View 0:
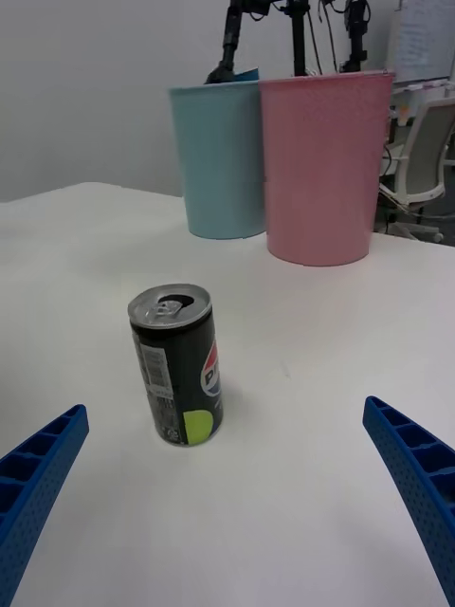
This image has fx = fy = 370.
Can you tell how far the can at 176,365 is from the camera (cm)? ~22.7 cm
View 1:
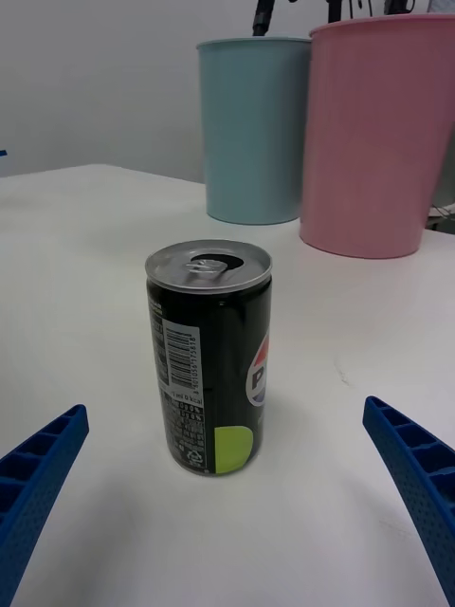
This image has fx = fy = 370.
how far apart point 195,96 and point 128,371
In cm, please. ~193.6 cm
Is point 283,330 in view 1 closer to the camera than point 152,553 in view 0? no
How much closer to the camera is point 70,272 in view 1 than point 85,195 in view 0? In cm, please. 54.6 cm
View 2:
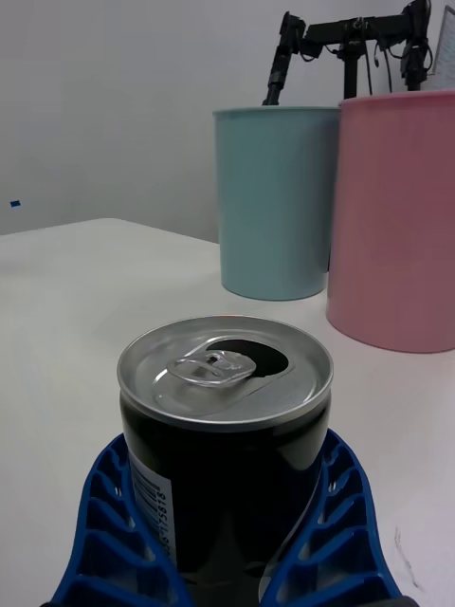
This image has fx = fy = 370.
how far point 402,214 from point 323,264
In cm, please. ~17.1 cm
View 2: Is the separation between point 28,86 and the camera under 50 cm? no
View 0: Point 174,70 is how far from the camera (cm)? ~183.5 cm
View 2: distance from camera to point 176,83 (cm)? ~165.1 cm
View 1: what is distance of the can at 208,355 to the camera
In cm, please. ~14.6 cm
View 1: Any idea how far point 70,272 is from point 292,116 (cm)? ~33.1 cm
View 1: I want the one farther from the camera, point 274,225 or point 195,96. point 195,96
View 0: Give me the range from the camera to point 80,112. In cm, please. ~154.9 cm
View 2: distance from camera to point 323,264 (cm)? ~48.1 cm
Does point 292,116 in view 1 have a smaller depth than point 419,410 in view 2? no
